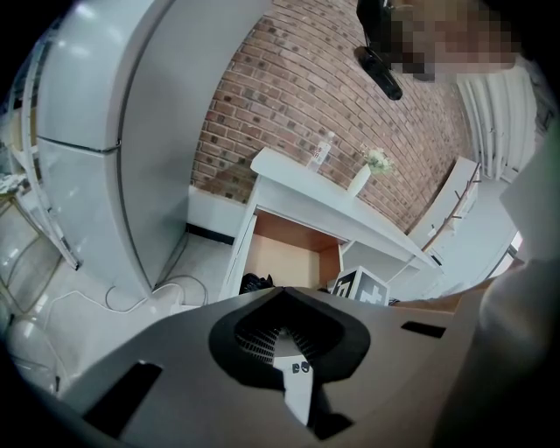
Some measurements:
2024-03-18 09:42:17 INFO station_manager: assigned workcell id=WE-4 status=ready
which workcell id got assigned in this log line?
the assigned workcell id is WE-4.

Estimate, in the real 3D scene, the distance from the point at [289, 255] to the spot at [283, 128]. Give it in millimeters.
644 mm

Along the viewing direction, how far away is the spot at [224, 113] in millimeters?
533 mm

Judging by depth only, is the point at [289, 255] nearer to the viewer than the spot at [242, 143]? Answer yes or no.
yes

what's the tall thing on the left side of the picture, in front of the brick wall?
it's a tall, pale grey cabinet-like appliance that looks like a fridge.

In this picture, how far from the camera is the spot at [283, 128] in millimeters?
620 mm

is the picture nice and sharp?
no, it's fairly soft and blurry, with dark corners from the wide lens.

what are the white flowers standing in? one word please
vase

